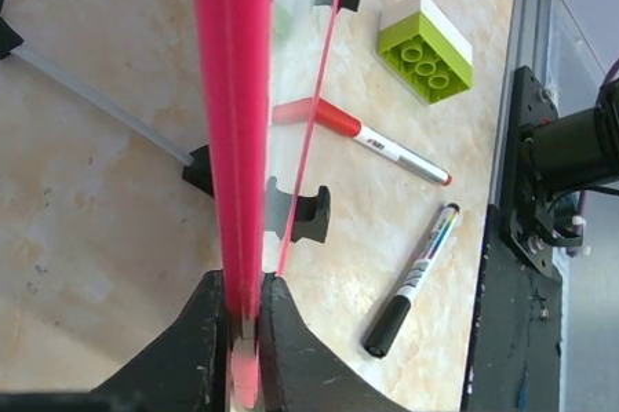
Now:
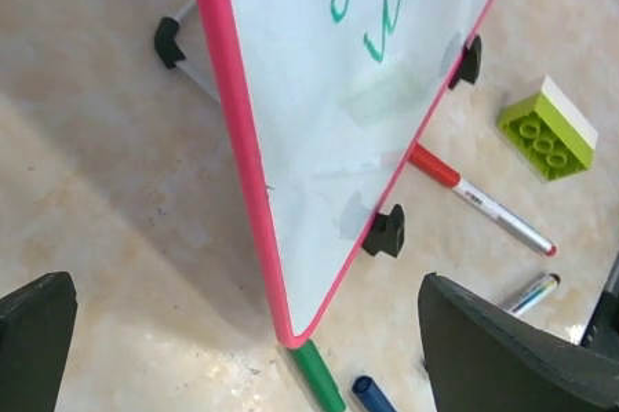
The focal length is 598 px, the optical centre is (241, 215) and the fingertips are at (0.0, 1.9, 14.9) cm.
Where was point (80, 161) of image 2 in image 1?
out of view
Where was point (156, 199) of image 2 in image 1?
[30, 253]
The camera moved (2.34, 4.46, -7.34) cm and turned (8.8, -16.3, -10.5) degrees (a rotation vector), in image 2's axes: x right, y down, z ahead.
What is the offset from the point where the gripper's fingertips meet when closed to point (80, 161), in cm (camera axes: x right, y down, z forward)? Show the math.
Same point in image 1: out of view, so can't triangulate
Depth by eye ~ 26.9 cm
Right of the camera = (x - centre x) * depth / focal length = (80 - 241) * 26.9 / 598 = -7.2 cm
Down from the camera = (y - centre y) * depth / focal length = (161 - 215) * 26.9 / 598 = -2.4 cm
Offset = (right, down, depth) - fingertips = (-7.2, -2.4, 26.9) - (0.0, 1.9, 14.9) = (-7.2, -4.3, 12.0) cm
Is that point where the fingertips would close? no
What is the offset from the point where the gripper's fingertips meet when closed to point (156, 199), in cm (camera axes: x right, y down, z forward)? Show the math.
Same point in image 1: (30, 253)
Lens distortion: small
Without the rotation = (30, 253) rotated by (-8.8, 16.3, 10.5) degrees = (194, 319)
Parallax in y = 319 - 199 = 120 px
Pixels from centre = 319 - 215 = 104 px
Depth = (focal length * move down - pixels from centre * move ahead) / parallax = (598 * 4.46 - 104 * (-7.34)) / 120 = (2667.08 - (-763.36)) / 120 = 3430.44 / 120 = 28.6 cm
Right of the camera = (x - centre x) * depth / focal length = (156 - 241) * 28.6 / 598 = -4.1 cm
Down from the camera = (y - centre y) * depth / focal length = (199 - 215) * 28.6 / 598 = -0.8 cm
Offset = (right, down, depth) - fingertips = (-4.1, -0.8, 28.6) - (0.0, 1.9, 14.9) = (-4.1, -2.7, 13.7) cm
Is that point where the fingertips would close? no
